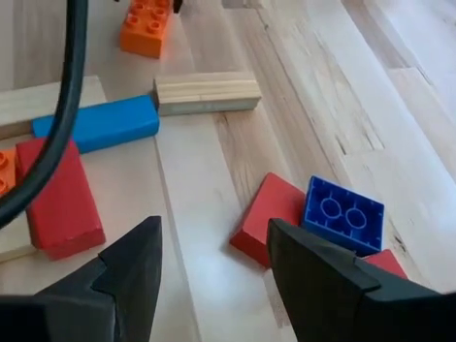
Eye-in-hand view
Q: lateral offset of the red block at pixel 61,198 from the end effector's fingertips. 7.3 centimeters left
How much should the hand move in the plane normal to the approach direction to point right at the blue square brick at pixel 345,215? 8.3 centimeters right, then 3.1 centimeters down
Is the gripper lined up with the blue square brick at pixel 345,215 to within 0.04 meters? no
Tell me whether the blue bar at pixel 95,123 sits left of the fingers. yes
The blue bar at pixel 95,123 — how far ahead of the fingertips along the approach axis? 9.8 centimeters
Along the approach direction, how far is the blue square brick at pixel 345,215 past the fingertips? 7.0 centimeters
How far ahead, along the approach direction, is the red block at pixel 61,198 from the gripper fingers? 4.6 centimeters
